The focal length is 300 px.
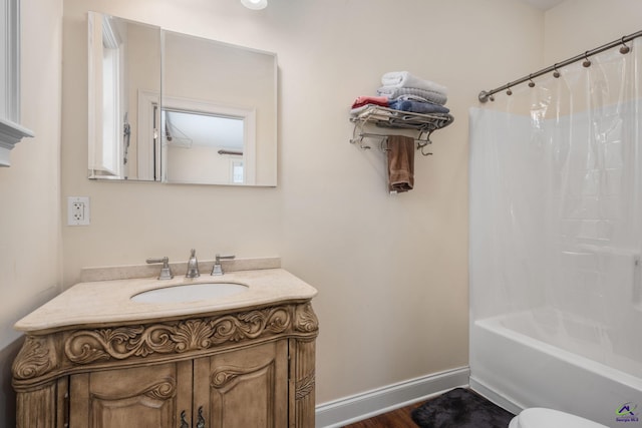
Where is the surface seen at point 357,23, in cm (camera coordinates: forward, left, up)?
(172, -21, 111)

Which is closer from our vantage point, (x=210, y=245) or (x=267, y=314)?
(x=267, y=314)

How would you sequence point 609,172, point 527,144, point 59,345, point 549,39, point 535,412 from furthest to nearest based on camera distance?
point 549,39, point 527,144, point 609,172, point 535,412, point 59,345

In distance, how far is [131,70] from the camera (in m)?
1.30

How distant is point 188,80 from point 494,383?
2.47m

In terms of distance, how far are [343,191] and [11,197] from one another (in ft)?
4.39

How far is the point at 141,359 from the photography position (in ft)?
2.88

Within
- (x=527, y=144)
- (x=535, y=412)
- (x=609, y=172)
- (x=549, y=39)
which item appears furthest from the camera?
(x=549, y=39)

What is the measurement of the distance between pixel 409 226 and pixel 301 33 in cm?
128

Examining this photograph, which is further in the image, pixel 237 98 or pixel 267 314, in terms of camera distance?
pixel 237 98

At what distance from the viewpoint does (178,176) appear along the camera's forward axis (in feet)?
4.47

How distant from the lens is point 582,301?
62.8 inches

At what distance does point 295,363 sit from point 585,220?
1.67m

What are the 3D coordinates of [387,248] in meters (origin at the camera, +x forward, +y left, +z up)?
(1.83, -0.41, -0.21)

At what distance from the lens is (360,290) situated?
1.75 meters

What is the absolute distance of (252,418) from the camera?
102 cm

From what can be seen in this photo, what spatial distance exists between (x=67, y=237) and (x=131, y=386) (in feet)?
2.40

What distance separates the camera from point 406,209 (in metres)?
1.88

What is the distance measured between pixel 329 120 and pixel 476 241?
1322mm

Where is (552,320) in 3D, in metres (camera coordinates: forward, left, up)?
(1.74, -1.36, -0.62)

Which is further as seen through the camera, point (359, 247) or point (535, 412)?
point (359, 247)

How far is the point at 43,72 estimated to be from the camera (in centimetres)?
106

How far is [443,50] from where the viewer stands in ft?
6.46
